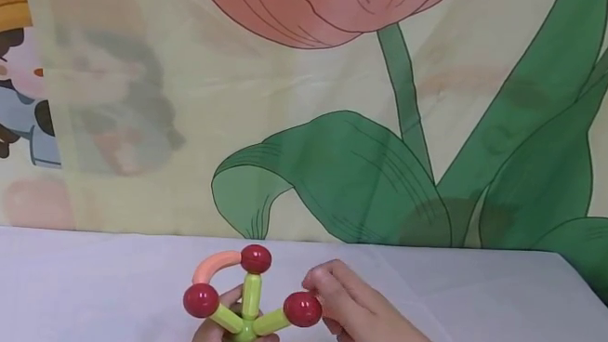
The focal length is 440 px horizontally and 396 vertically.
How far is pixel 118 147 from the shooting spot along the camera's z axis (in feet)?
1.760

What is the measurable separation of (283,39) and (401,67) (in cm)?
14.0

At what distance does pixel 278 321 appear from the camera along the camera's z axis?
452mm

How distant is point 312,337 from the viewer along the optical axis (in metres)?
0.559

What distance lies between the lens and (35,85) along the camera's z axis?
465 millimetres

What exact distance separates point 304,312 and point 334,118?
26.7 cm

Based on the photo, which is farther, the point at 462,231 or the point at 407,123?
the point at 462,231

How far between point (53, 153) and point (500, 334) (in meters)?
0.626

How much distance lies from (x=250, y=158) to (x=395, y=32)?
23.3 cm

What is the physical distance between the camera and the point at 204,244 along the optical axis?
684 mm

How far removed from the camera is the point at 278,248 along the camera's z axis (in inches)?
26.93

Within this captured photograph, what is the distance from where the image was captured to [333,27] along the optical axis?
0.484 meters

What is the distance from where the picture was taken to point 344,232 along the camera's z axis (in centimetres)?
71.2

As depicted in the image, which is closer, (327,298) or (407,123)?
(327,298)

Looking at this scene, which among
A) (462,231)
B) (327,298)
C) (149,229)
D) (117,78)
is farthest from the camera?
(462,231)

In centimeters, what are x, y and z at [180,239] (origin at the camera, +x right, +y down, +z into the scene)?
(-19.4, 12.3, 67.7)

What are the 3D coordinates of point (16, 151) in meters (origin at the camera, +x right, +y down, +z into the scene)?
(-0.388, -0.029, 0.527)

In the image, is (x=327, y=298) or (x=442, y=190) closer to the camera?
(x=327, y=298)

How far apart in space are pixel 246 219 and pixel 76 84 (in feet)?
1.077

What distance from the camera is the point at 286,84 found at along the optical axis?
52.1 centimetres

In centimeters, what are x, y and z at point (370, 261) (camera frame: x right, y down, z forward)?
(9.2, 14.8, 69.6)

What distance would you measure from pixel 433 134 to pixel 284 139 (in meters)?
0.195

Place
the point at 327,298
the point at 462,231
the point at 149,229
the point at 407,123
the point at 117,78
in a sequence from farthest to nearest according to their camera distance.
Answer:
the point at 462,231, the point at 149,229, the point at 407,123, the point at 117,78, the point at 327,298
